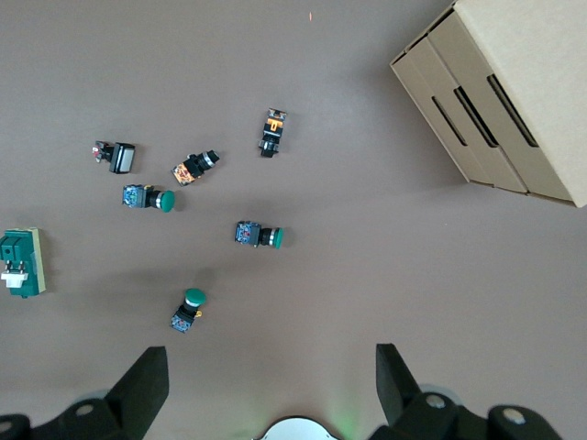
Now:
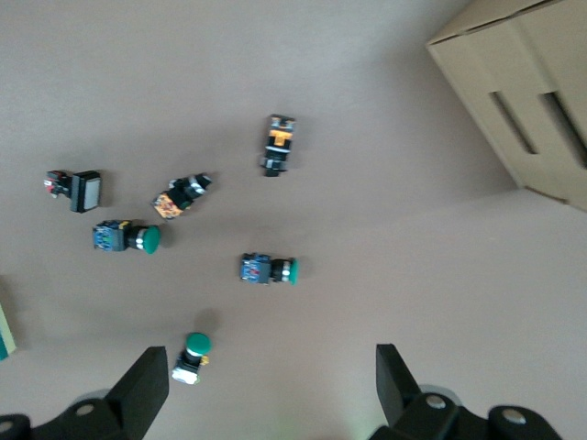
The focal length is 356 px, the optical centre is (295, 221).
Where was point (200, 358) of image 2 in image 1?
[196, 310]
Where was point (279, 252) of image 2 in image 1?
[268, 222]
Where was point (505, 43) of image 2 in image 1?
[428, 54]
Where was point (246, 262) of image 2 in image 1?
[240, 225]
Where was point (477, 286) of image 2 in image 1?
[434, 267]
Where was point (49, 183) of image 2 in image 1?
[96, 150]
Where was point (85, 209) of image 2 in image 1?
[120, 171]
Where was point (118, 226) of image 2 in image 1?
[143, 187]
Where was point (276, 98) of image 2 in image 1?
[274, 97]
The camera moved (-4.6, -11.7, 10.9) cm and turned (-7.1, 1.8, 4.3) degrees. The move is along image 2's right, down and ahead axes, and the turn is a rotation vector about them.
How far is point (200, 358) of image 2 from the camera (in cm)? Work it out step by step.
Same point in image 1: (196, 310)
Lens distortion: small
With the camera's turn undone = (196, 310) rotated by (7.1, -1.8, -4.3) degrees = (192, 272)
Parallax in y = 272 − 358 = -86 px
Pixels from centre = 272 − 221 = 51 px
Depth = (focal length × move down − pixels from centre × move ahead) / parallax = (356 × (-11.7) − 51 × 10.9) / (-86) = (-4165.2 − 555.9) / (-86) = -4721.1 / (-86) = 54.9 cm
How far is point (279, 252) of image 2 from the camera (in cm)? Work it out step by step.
Same point in image 1: (268, 222)
Lens distortion: small
With the camera's turn undone = (268, 222) rotated by (7.1, -1.8, -4.3) degrees = (255, 180)
Parallax in y = 180 − 252 = -72 px
Pixels from centre = 180 − 221 = -41 px
Depth = (focal length × move down − pixels from centre × move ahead) / parallax = (356 × (-11.7) − (-41) × 10.9) / (-72) = (-4165.2 − (-446.9)) / (-72) = -3718.3 / (-72) = 51.6 cm
